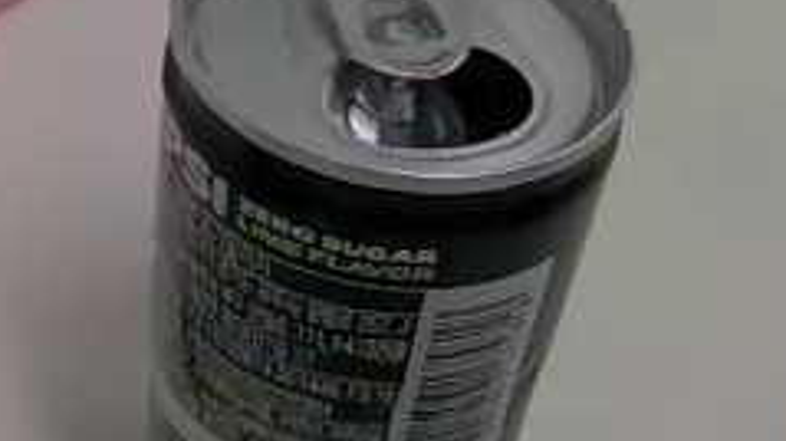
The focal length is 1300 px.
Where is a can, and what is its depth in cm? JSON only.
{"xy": [369, 297], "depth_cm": 13.5}
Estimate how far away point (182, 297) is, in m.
0.152
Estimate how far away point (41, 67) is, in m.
0.294
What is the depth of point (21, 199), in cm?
26.2
